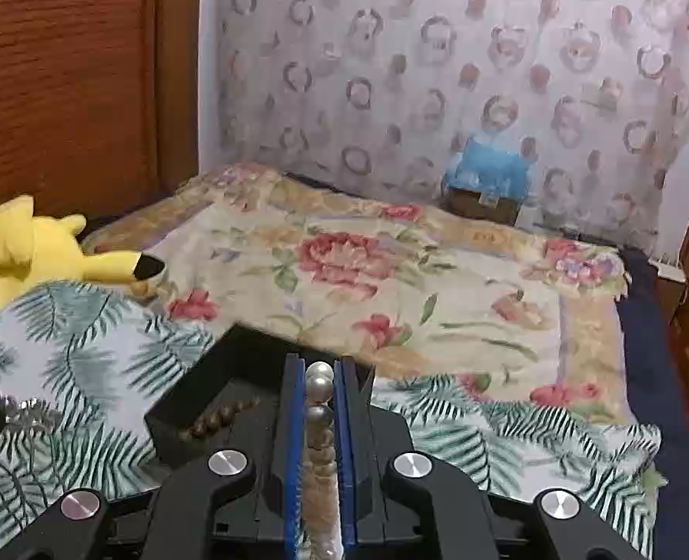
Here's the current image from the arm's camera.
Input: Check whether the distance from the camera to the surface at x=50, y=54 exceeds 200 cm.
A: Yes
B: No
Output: B
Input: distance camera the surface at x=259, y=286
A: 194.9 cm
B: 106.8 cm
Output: B
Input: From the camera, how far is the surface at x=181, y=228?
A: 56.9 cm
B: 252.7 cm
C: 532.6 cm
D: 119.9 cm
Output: D
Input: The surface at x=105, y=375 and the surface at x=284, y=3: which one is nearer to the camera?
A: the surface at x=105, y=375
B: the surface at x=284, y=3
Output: A
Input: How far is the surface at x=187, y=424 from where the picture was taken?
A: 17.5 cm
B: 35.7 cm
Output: B
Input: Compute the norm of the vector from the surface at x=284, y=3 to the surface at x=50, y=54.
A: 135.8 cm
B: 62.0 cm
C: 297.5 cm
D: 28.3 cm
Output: A
